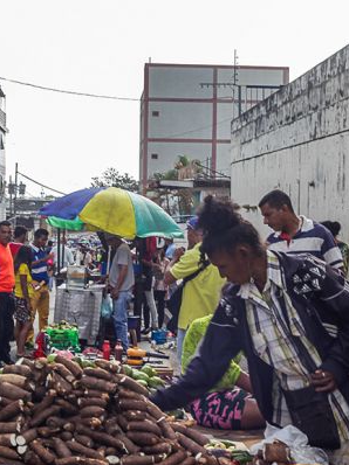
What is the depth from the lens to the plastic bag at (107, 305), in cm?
1319.9
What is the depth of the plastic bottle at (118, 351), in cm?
934.4
